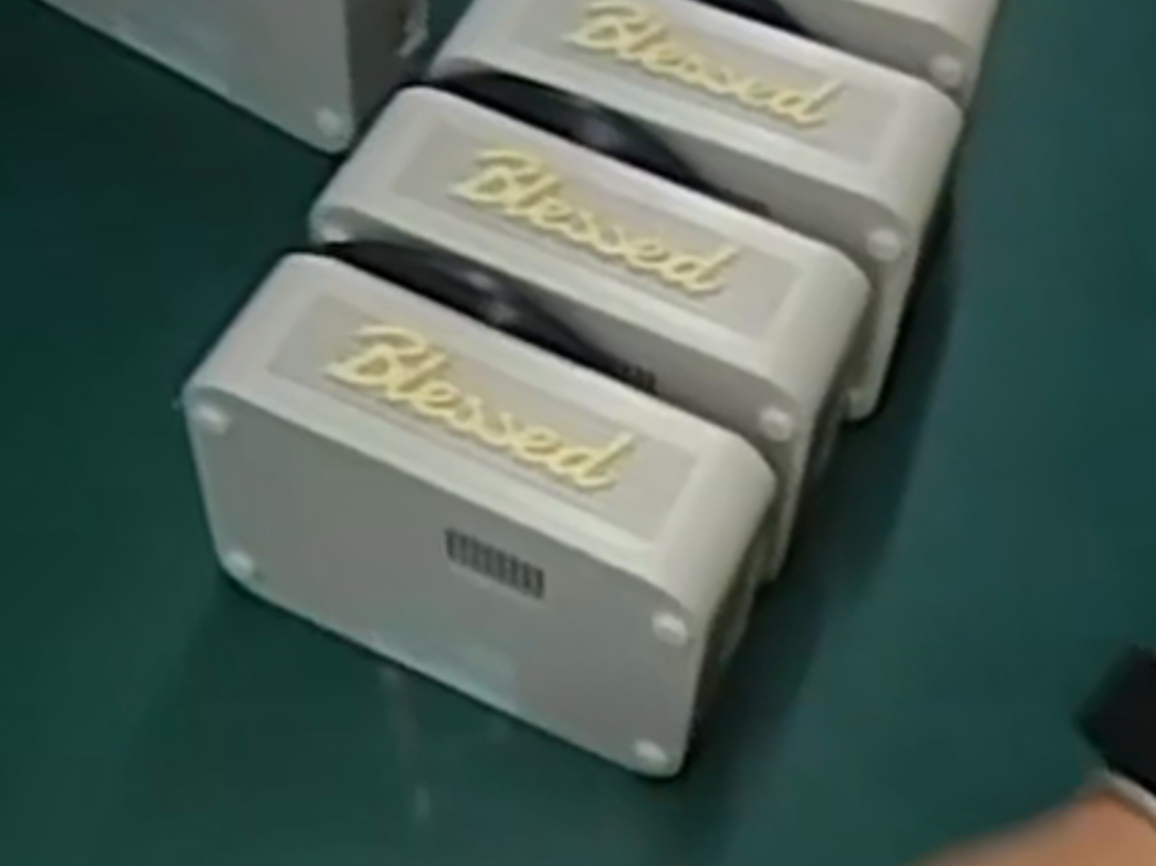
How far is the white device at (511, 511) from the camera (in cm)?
50.6
